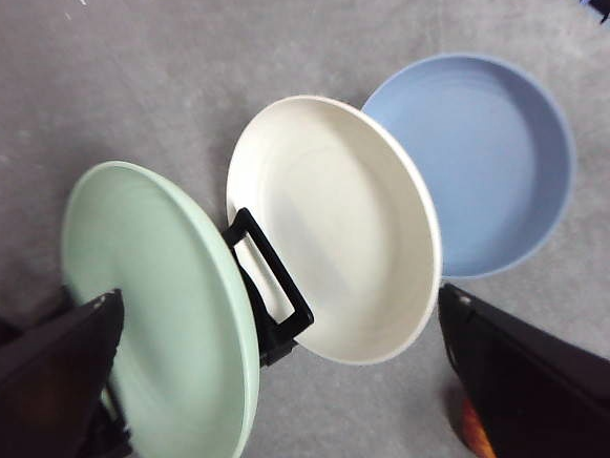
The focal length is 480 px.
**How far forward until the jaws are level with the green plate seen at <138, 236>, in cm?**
Approx. 17.9 cm

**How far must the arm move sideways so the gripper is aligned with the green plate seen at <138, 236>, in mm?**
Left by 97 mm

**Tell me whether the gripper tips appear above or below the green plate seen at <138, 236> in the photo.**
Below

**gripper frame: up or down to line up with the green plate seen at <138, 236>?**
Down

